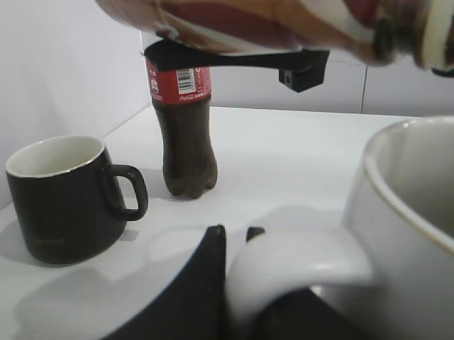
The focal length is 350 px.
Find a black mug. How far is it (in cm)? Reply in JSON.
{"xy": [64, 195], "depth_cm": 28.1}
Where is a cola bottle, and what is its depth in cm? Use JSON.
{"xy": [183, 127], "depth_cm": 34.9}
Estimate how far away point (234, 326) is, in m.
0.075
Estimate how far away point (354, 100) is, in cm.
61.2
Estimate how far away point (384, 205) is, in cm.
7.1
